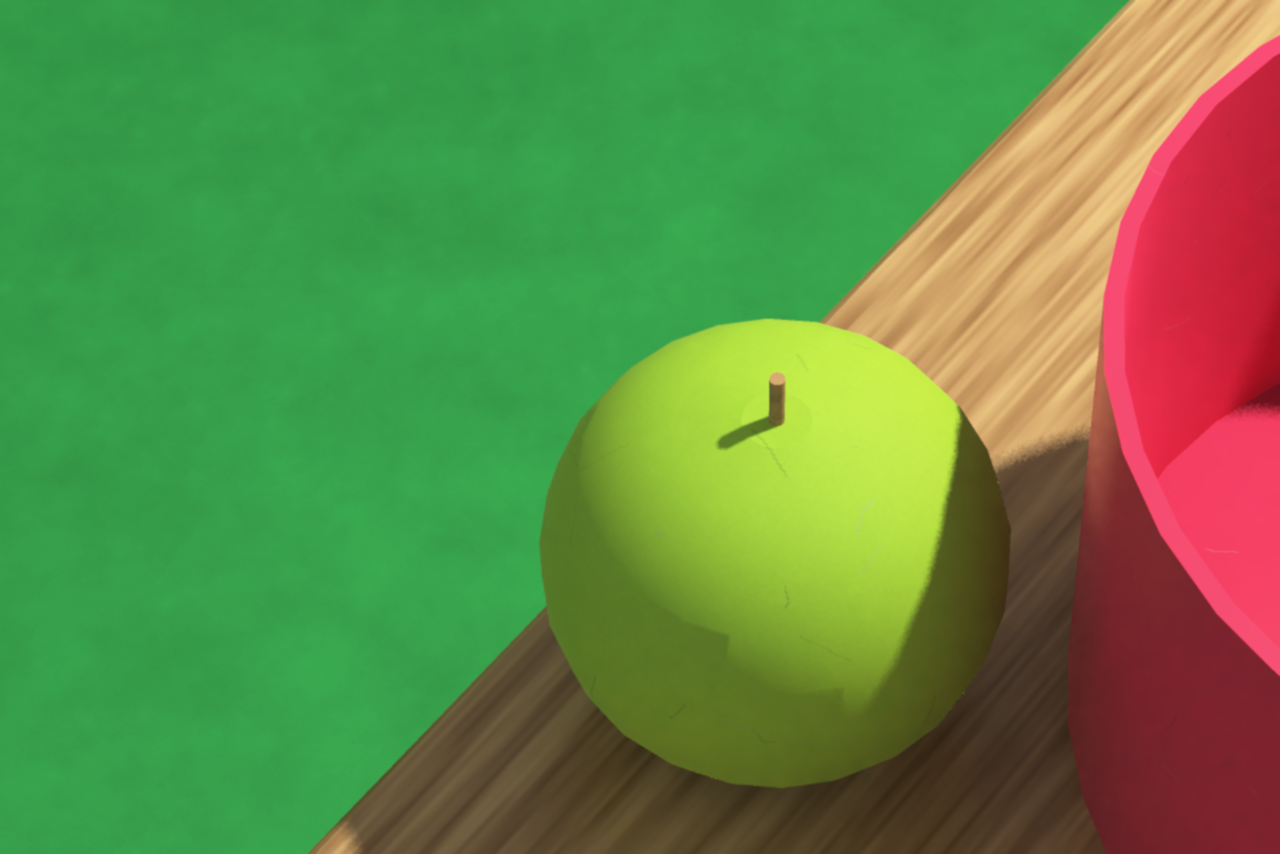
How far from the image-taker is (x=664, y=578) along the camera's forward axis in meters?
0.48

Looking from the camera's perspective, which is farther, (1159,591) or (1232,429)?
(1232,429)

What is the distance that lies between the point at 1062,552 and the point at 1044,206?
81mm

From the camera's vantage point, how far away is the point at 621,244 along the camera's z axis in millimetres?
1541

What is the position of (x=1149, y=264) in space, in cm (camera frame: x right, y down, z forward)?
(8.0, -2.5, 49.5)

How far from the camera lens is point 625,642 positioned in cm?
48.8

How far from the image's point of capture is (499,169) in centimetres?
157.3

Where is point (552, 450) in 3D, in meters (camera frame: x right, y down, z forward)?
(-0.040, 0.011, 1.464)

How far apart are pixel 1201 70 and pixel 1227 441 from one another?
0.314 ft

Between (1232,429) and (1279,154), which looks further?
(1232,429)

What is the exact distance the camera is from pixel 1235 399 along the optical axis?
1.862 feet

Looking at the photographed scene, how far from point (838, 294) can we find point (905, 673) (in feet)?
3.40

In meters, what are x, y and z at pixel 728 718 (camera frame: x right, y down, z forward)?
(0.014, 0.045, 0.487)

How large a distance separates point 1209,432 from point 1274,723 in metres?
0.14

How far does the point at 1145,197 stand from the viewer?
0.48m

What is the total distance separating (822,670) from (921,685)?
0.061 feet

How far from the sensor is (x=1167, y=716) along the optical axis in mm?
467

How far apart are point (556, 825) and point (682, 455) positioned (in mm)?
76

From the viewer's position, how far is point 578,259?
153.5cm

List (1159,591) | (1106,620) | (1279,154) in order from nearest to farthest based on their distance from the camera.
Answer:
(1159,591) → (1106,620) → (1279,154)

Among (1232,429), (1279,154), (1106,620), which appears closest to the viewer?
(1106,620)

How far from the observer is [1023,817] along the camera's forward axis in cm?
52.4
